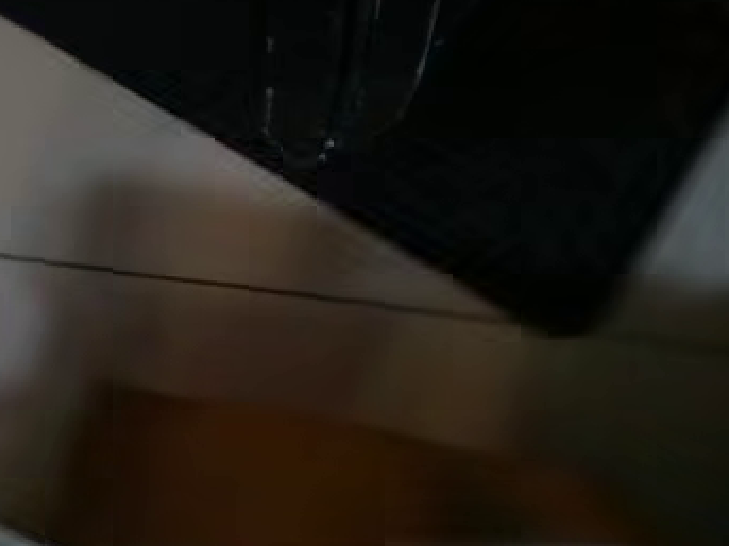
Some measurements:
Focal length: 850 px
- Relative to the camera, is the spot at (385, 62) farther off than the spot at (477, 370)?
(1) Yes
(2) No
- (2)
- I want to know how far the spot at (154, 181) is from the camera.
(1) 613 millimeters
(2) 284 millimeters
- (1)
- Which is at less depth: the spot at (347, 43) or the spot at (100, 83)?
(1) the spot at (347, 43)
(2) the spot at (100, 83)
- (1)
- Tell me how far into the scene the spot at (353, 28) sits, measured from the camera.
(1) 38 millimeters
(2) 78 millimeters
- (2)
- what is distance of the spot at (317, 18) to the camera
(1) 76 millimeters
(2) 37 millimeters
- (1)
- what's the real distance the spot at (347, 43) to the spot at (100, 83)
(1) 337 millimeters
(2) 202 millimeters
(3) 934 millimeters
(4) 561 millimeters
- (4)
